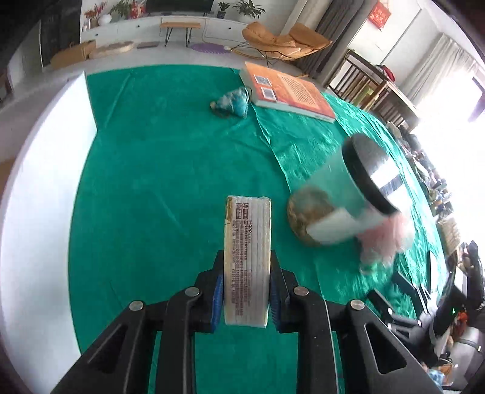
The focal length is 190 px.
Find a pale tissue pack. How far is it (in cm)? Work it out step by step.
Pixel: (248, 215)
Edge pixels: (224, 261), (270, 262)
Apparent span = √((270 - 224)² + (262 - 261)²) = 46 px
True span ≈ 2.4 cm
Depth = focal length · true span / apparent span = 190 · 2.4 / 46 = 9.9 cm
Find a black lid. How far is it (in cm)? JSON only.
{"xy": [374, 173], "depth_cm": 12.8}
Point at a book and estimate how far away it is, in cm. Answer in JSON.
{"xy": [273, 89], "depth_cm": 31.7}
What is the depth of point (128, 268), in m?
0.144
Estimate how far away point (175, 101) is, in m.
0.255
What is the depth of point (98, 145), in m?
0.182
